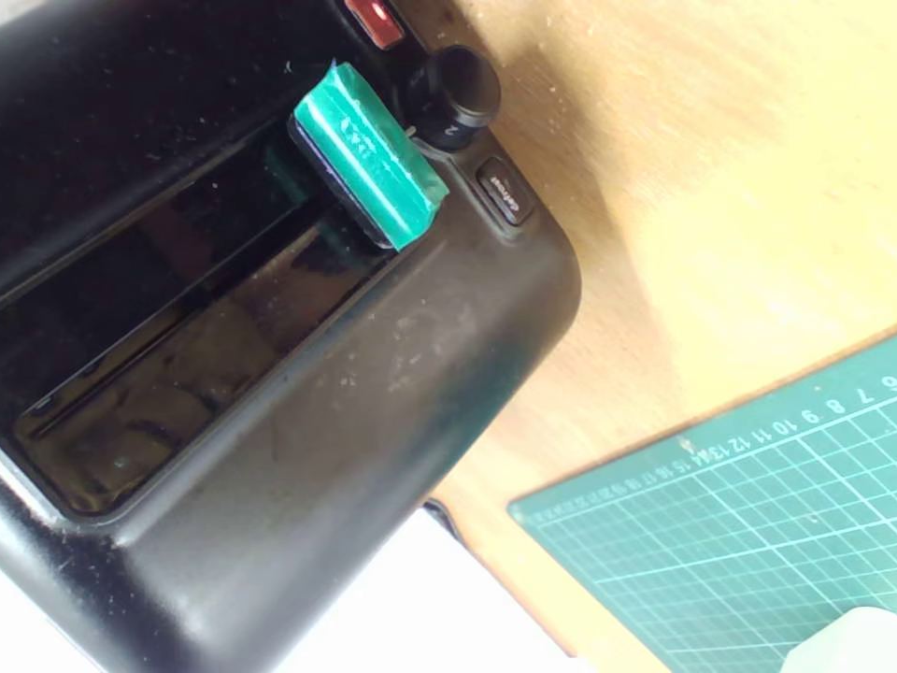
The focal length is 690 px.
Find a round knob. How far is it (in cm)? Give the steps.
Location: (453, 96)
Edge pixels: (422, 68), (482, 127)
Size in pixels = √((482 - 422)² + (127 - 68)²) = 84 px
True size ≈ 2.8 cm
Distance = focal length · true size / size in pixels = 690 · 2.8 / 84 = 23.0 cm
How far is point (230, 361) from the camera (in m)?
0.197
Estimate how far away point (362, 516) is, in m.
0.214
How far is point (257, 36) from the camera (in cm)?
22.7
